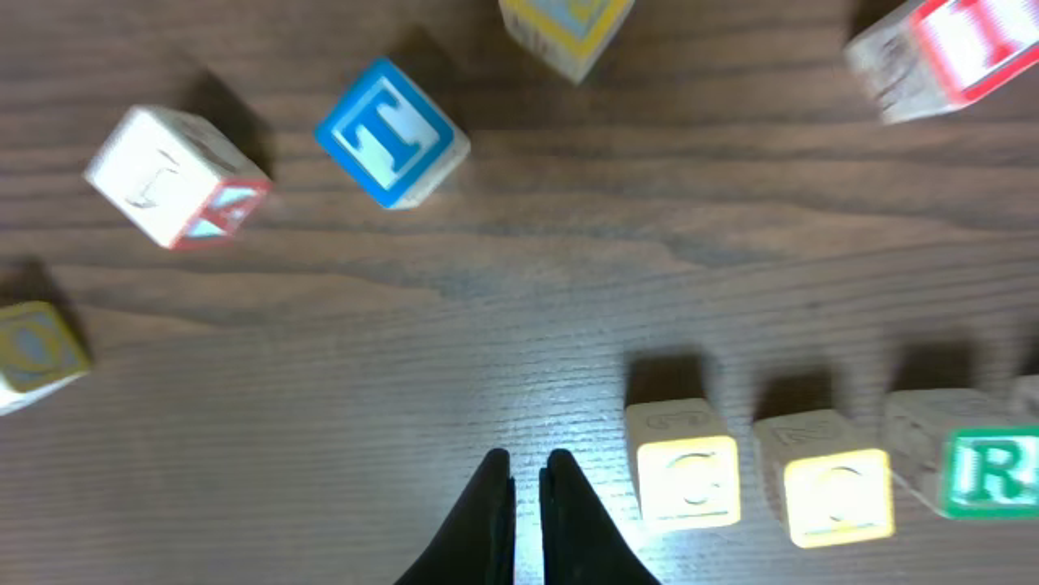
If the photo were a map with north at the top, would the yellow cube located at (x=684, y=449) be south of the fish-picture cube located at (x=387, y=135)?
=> yes
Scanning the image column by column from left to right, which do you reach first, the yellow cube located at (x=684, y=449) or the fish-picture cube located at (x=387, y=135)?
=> the fish-picture cube
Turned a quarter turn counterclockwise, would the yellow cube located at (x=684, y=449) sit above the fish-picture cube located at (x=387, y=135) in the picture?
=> yes
